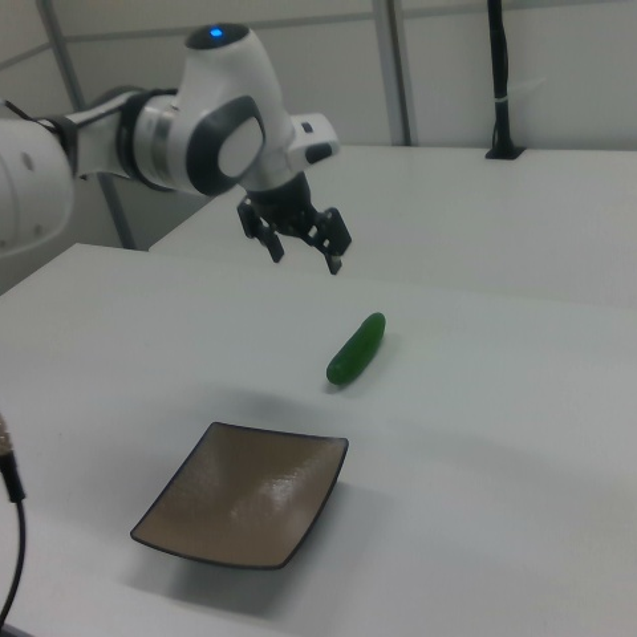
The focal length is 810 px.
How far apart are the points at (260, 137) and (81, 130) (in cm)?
18.2
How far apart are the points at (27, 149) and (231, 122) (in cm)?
23.8
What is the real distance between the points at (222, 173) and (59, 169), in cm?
20.3
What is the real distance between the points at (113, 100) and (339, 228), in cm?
30.6
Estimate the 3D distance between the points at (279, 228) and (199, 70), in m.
0.268
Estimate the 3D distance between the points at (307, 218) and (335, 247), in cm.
5.1
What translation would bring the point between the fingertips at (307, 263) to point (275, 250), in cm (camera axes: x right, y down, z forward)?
-4.4, -1.8, 0.5
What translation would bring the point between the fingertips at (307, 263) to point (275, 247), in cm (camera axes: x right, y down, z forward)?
-4.3, -2.2, 0.3
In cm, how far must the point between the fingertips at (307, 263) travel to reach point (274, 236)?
5.7
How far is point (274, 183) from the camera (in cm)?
93.5
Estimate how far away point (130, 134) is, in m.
0.837
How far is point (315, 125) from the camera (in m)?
0.949
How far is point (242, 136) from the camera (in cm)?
82.8
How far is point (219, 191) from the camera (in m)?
0.849
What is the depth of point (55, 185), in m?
0.650
